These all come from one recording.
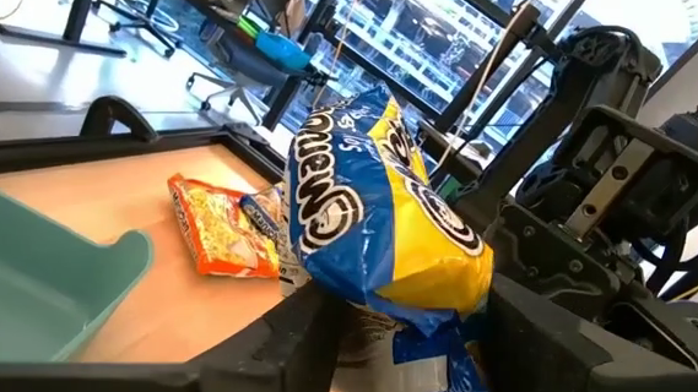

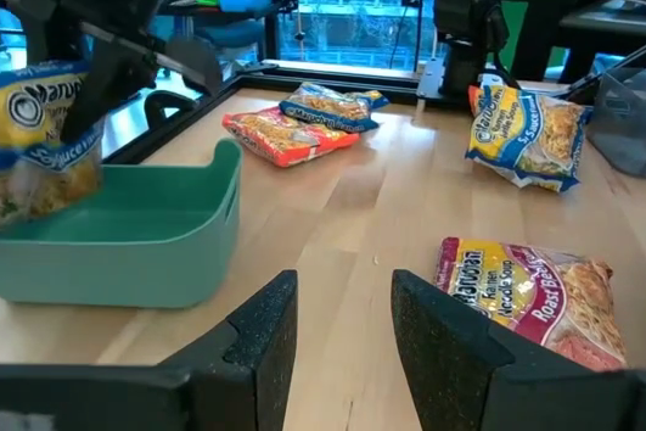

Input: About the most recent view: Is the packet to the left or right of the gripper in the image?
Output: Right
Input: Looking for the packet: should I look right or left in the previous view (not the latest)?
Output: Left
